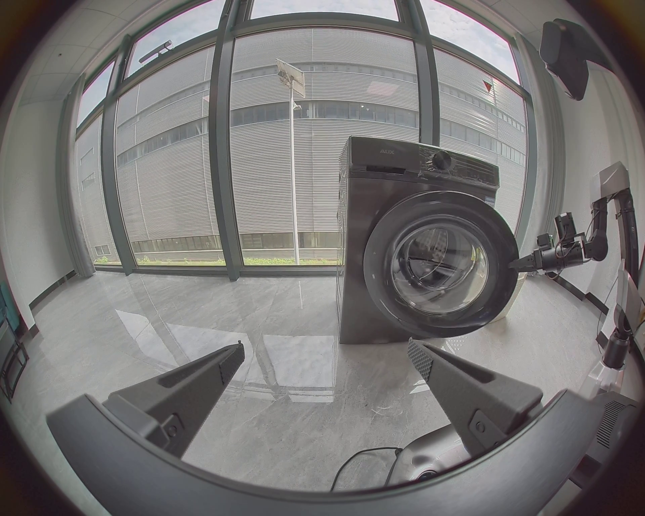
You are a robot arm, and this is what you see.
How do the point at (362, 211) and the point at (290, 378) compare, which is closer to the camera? It looks like the point at (362, 211) is nearer.
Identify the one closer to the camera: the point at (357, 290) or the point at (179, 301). Should be the point at (357, 290).
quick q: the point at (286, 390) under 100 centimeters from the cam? yes
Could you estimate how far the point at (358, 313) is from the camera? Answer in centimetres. 67.2 centimeters.
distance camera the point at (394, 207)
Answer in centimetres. Approximately 49.3 centimeters.
